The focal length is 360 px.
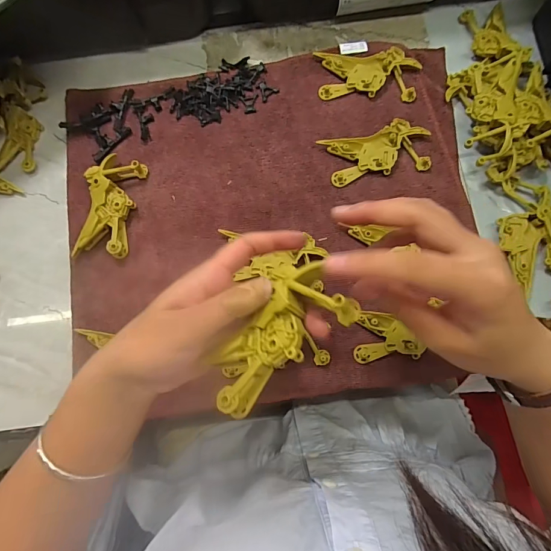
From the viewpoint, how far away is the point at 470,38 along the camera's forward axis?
376 mm

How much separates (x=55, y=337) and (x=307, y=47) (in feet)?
1.299

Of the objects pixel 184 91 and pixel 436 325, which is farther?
pixel 184 91

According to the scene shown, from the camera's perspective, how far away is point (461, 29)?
1.247 feet

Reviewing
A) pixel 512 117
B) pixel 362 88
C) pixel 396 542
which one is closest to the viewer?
pixel 396 542

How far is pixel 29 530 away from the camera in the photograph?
0.224 m

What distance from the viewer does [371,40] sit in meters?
0.380

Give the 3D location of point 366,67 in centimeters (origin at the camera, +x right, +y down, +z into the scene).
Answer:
(9.2, -21.2, 36.4)

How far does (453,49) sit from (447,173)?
14.3 centimetres

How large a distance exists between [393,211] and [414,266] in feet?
0.125

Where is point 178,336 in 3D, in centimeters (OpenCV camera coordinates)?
(-5.4, 3.4, 19.9)

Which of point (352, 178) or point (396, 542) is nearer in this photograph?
point (396, 542)

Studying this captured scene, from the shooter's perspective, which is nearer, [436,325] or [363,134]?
[436,325]

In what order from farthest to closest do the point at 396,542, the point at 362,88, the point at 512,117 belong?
the point at 362,88 → the point at 512,117 → the point at 396,542

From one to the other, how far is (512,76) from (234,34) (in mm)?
284

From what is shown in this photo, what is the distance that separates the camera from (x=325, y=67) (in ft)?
1.217

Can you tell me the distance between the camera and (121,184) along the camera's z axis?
36.1 centimetres

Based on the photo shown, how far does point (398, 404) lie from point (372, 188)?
252mm

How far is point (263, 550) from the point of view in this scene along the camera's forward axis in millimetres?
197

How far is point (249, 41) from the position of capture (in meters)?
0.391

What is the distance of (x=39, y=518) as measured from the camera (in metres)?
0.225

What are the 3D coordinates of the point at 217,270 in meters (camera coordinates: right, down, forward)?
(-0.035, -0.003, 0.218)

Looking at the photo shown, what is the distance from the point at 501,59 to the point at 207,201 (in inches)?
12.64
